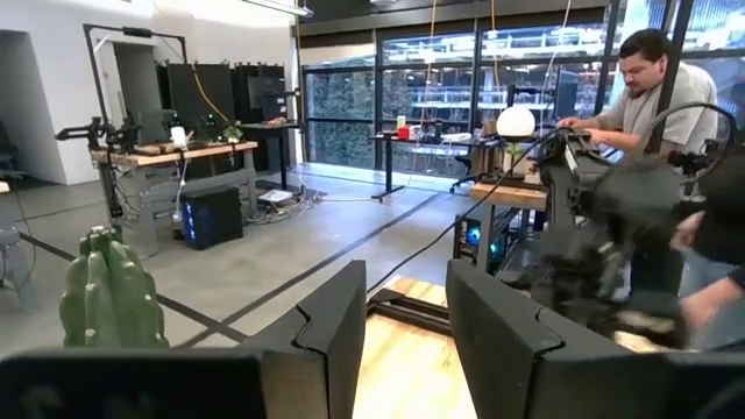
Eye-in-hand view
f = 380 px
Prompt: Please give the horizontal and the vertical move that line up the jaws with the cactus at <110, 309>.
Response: Left by 21.2 cm, down by 11.0 cm.

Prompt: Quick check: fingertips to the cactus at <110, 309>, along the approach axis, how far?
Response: Around 14.4 cm.

